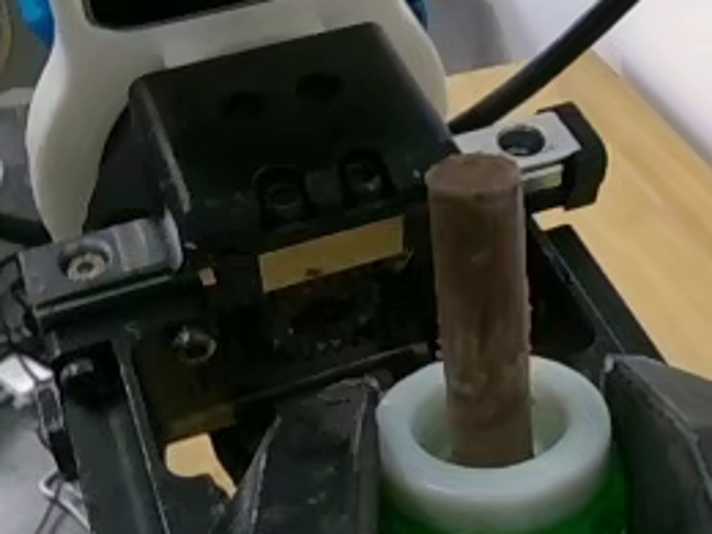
Find the brown wick and give the pixel. Format: JSON
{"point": [480, 299]}
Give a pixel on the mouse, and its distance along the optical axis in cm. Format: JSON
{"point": null, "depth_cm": null}
